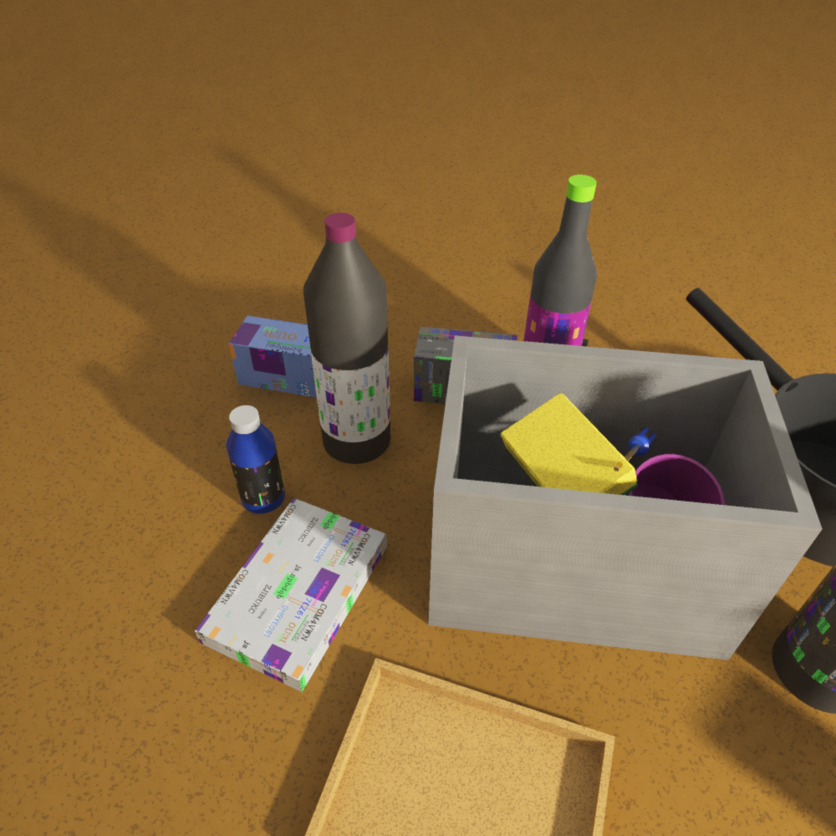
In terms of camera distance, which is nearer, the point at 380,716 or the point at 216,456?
the point at 380,716

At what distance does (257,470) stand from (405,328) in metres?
0.39

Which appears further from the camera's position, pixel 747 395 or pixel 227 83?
pixel 227 83

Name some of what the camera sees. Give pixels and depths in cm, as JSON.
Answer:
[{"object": "box", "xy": [273, 356], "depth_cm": 91.2}, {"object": "screwdriver", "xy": [639, 445], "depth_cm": 66.3}]

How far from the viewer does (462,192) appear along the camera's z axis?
1368 mm

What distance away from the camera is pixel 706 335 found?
1054 mm

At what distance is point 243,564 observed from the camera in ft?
2.49

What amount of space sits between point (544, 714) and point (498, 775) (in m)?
0.07

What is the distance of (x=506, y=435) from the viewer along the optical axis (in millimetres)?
660

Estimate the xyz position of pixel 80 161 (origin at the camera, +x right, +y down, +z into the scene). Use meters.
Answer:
(-0.706, -0.536, 1.448)

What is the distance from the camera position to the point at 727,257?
121.0 cm

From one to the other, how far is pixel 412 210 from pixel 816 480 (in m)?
0.87

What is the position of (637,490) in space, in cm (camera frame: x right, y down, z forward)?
(22.5, 7.4, 71.0)

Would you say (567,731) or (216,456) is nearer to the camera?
(567,731)

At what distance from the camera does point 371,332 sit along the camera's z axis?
731 mm

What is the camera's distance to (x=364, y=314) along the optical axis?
2.326 ft

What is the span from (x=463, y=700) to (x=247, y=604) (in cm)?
23.3

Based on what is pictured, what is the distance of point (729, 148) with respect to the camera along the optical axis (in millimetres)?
1523
